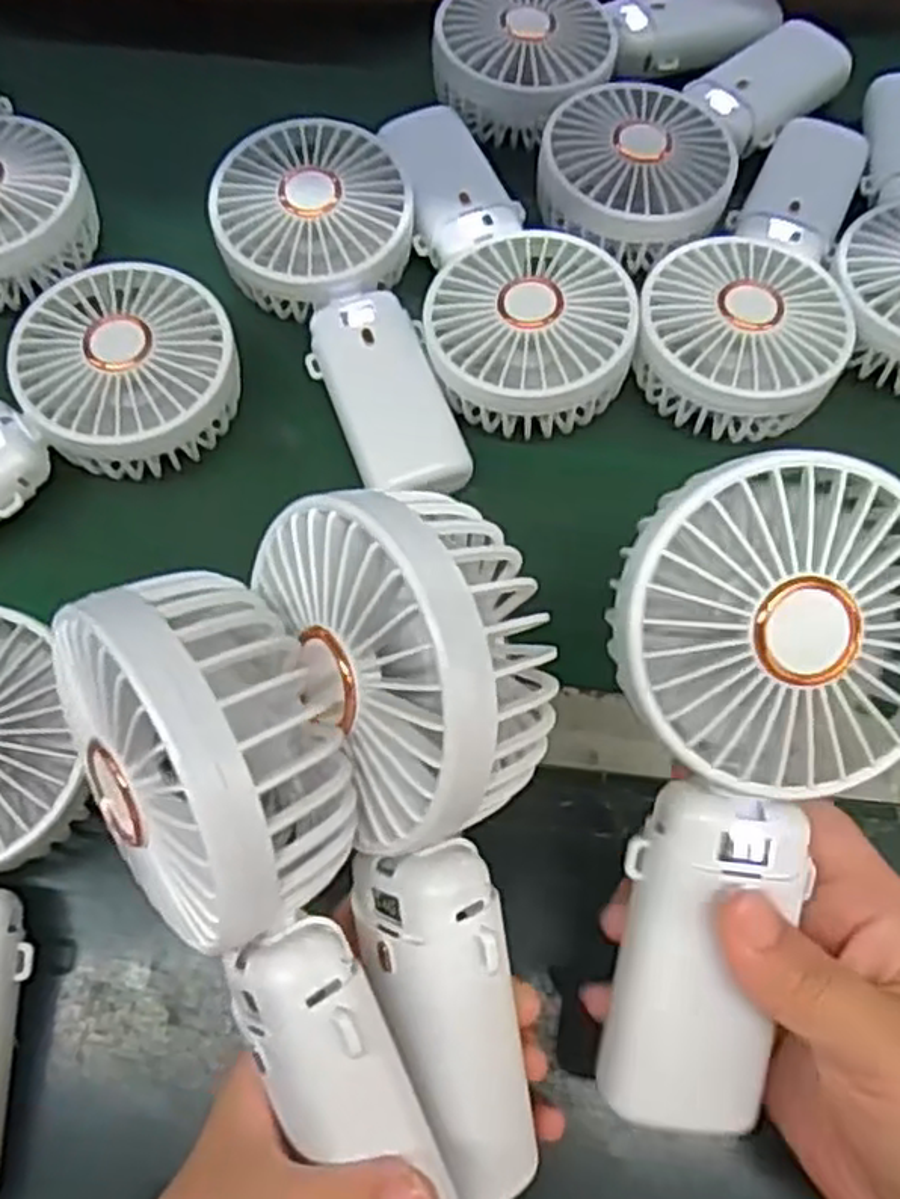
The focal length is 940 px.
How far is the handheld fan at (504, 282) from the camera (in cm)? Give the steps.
Edges: (450, 108), (521, 435)
True size ~ 15.1 cm
Size in pixels = sqrt((521 - 450)**2 + (435 - 108)**2) = 335 px
Distance = focal length * true size / size in pixels = 940 * 15.1 / 335 = 42.4 cm
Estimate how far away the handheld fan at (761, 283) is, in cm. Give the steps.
Edges: (792, 120), (789, 430)
True size ~ 14.0 cm
Size in pixels = sqrt((792 - 789)**2 + (430 - 120)**2) = 310 px
Distance = focal length * true size / size in pixels = 940 * 14.0 / 310 = 42.5 cm
